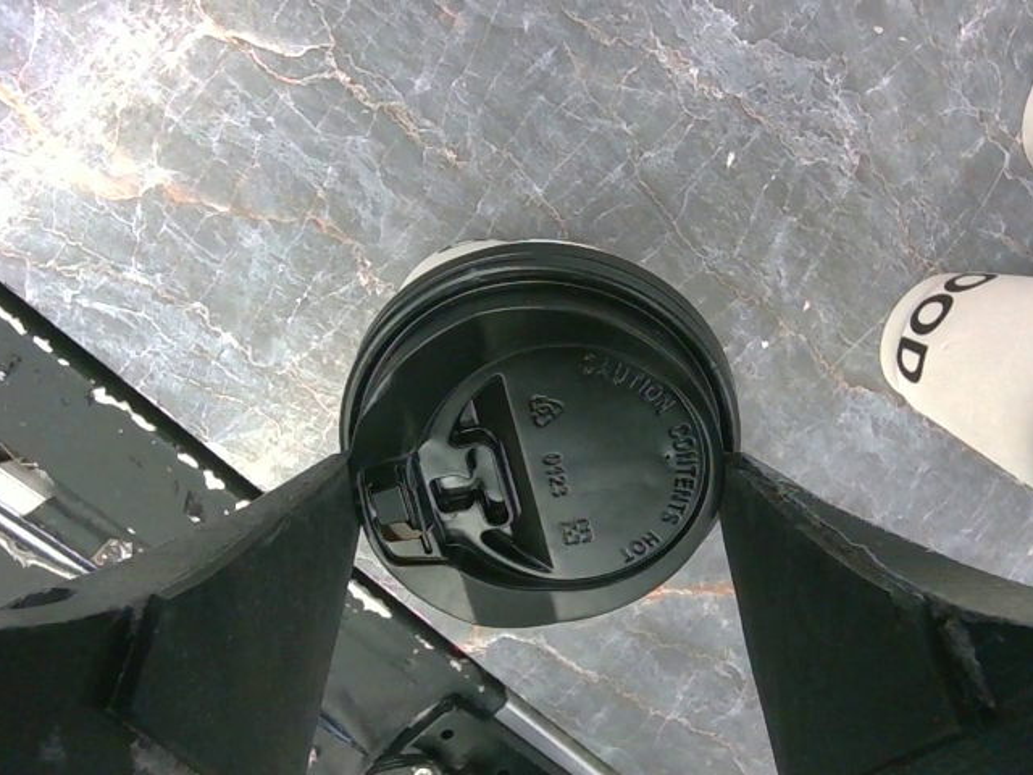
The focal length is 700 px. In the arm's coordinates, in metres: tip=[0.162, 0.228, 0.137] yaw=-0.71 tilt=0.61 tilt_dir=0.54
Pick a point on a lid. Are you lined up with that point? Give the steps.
Lid: at (541, 418)
Where the gripper would land if it went straight down: (537, 468)
Error right in the picture: about -0.001 m
Error up in the picture: about 0.014 m
Picture right, in the arm's axes = (cos(yaw), sin(yaw)) = (cos(-0.71), sin(-0.71)) = (0.758, -0.652)
Picture up, in the arm's axes = (-sin(yaw), cos(yaw)) = (0.652, 0.758)
Move = error right * picture right + error up * picture up = -0.001 * (0.758, -0.652) + 0.014 * (0.652, 0.758) = (0.008, 0.011) m
Target = tip + move = (0.162, 0.228) + (0.008, 0.011) = (0.170, 0.239) m
Distance to move = sqrt(0.008^2 + 0.011^2) = 0.014 m
Lined up (within 0.02 m)? 0.014 < 0.02, so yes
